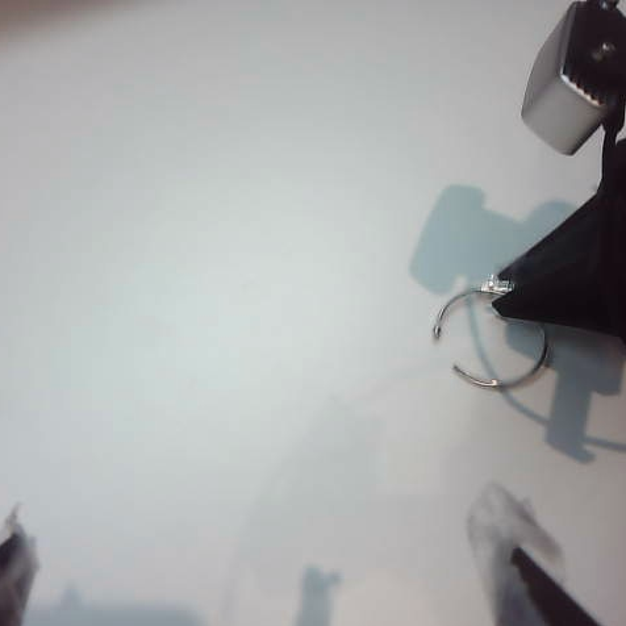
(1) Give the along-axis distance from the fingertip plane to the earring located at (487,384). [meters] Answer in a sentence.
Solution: For the fingertips to be even with the earring located at (487,384), the arm must advance 0.167 meters.
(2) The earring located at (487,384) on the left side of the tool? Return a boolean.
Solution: False
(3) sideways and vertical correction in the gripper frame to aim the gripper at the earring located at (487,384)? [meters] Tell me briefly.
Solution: Move 0.089 meters to the right and 0.085 meters down.
